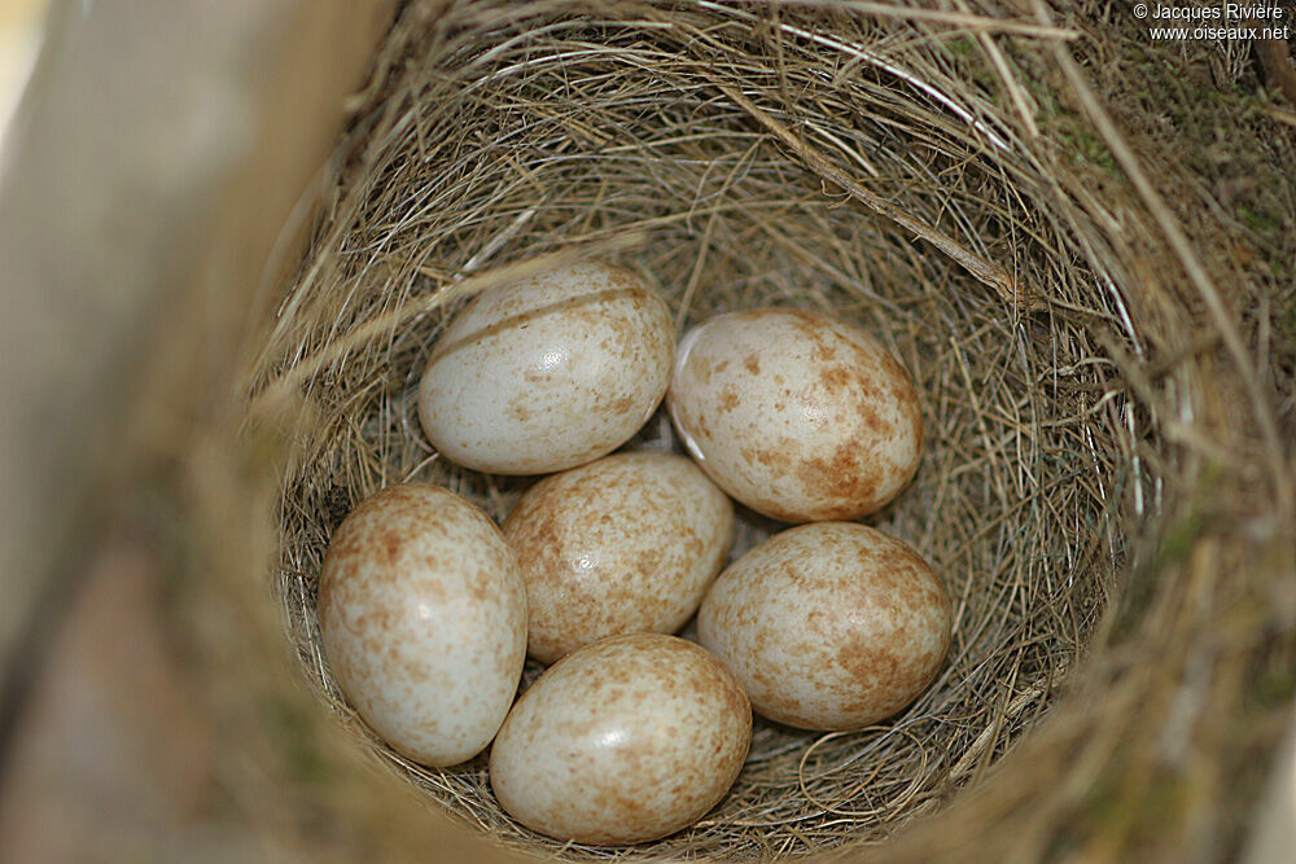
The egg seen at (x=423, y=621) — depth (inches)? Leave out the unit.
3.3
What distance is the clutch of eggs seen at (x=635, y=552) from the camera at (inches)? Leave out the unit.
3.9
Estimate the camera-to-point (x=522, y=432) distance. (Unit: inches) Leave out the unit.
3.8
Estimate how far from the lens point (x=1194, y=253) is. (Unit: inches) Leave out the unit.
3.3
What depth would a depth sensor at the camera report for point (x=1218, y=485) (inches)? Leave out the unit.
3.0
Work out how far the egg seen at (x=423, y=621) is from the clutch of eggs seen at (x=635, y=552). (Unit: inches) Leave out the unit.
0.8
